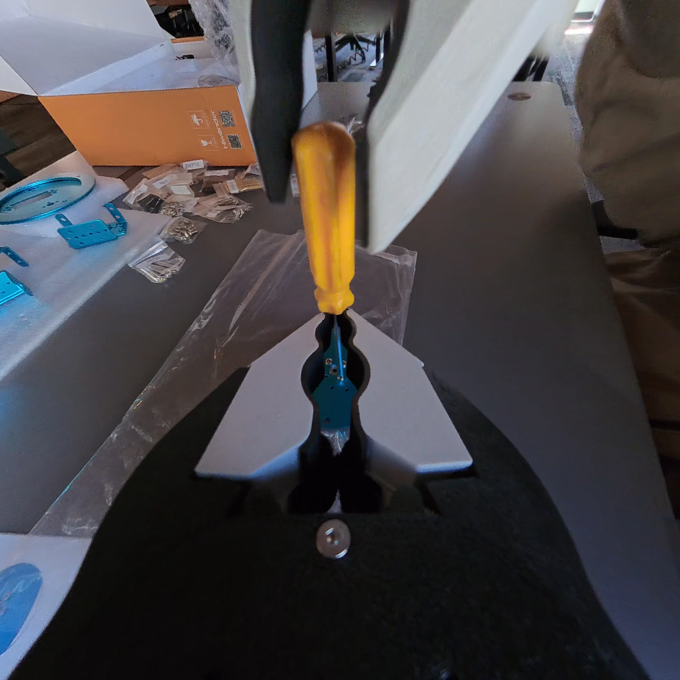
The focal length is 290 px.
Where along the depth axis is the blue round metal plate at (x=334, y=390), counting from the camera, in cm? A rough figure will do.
19 centimetres.
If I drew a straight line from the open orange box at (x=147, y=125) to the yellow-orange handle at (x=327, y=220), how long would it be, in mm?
452 millimetres.
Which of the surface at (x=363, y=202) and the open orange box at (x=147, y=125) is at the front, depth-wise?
The surface at (x=363, y=202).
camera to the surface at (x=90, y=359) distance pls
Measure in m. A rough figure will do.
0.22 metres.
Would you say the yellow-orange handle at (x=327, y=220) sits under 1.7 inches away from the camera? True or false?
False.
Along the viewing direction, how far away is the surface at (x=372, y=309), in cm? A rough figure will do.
23 centimetres.
